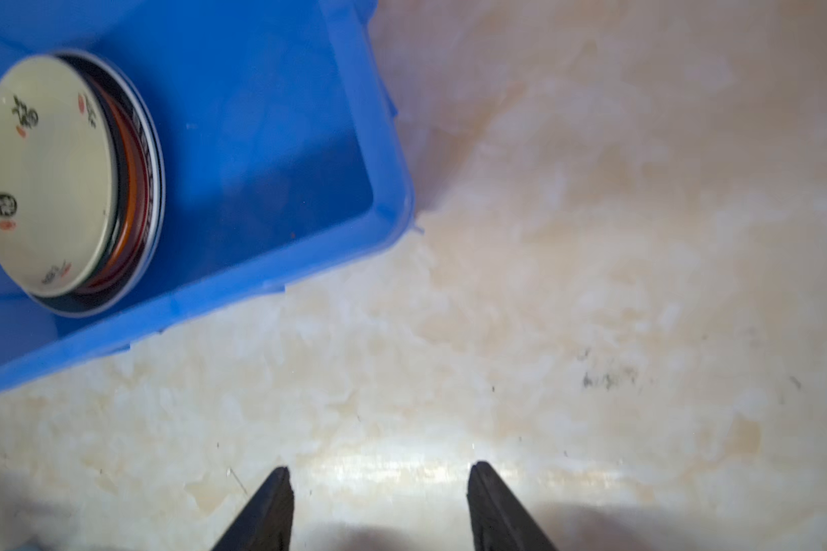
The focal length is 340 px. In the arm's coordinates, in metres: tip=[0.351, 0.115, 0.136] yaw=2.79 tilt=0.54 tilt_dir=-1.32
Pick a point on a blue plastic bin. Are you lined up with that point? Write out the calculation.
Blue plastic bin: pixel (257, 81)
Where the gripper would land: (440, 369)
Offset right in the picture ≈ -0.123 m
Offset up in the picture ≈ 0.178 m
Picture right, in the arm's axes = (cos(yaw), sin(yaw)) = (cos(2.79), sin(2.79)) = (-0.939, 0.344)
Picture up, in the arm's axes = (-sin(yaw), cos(yaw)) = (-0.344, -0.939)
Move = offset right * picture right + offset up * picture up = -0.123 * (-0.939, 0.344) + 0.178 * (-0.344, -0.939) = (0.054, -0.209) m
Goal = tip + move = (0.351, 0.115) + (0.054, -0.209) = (0.405, -0.094) m
Distance to move = sqrt(0.054^2 + (-0.209)^2) = 0.216 m
Lined up (within 0.02 m)? 0.216 >= 0.02, so no
